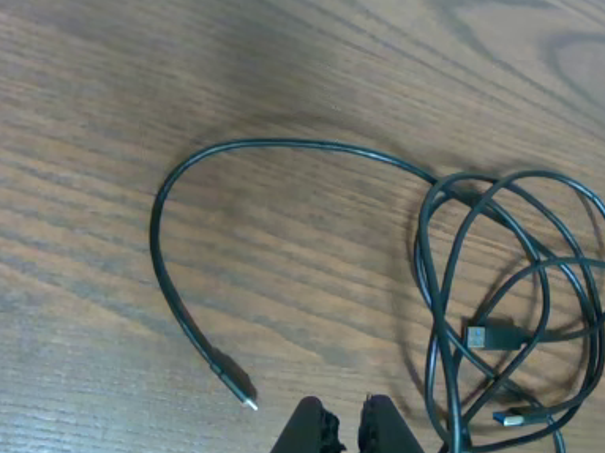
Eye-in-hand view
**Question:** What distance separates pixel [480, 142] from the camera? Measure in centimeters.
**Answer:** Approximately 33.3 centimeters.

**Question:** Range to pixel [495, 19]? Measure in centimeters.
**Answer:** Approximately 35.7 centimeters.

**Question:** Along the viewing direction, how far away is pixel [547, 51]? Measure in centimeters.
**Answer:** Approximately 36.5 centimeters.

